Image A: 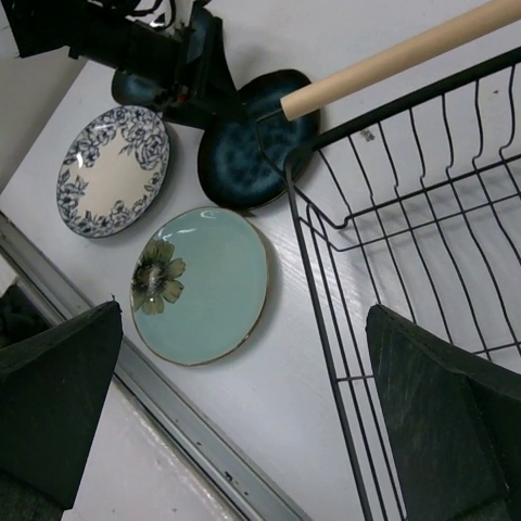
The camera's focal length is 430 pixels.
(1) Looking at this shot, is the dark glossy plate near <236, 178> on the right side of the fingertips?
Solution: No.
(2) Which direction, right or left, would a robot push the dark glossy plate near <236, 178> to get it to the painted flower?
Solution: left
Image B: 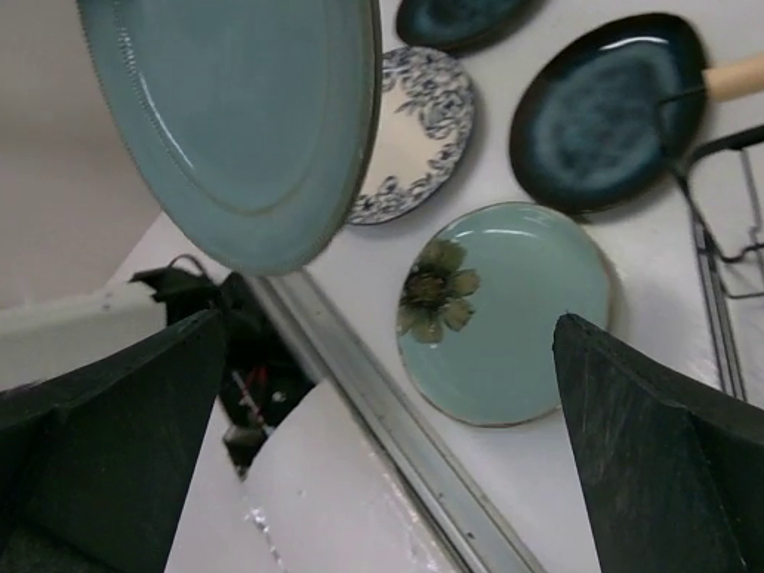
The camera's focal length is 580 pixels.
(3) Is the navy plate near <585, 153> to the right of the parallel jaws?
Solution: Yes.
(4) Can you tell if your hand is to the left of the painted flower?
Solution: Yes.
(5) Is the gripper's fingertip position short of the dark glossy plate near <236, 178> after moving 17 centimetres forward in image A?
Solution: Yes.
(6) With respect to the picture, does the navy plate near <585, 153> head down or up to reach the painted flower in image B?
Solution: down
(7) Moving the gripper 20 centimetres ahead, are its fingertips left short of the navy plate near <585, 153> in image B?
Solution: Yes.
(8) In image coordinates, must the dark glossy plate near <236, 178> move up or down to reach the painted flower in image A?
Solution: down
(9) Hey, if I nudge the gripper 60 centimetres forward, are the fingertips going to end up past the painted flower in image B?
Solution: Yes.
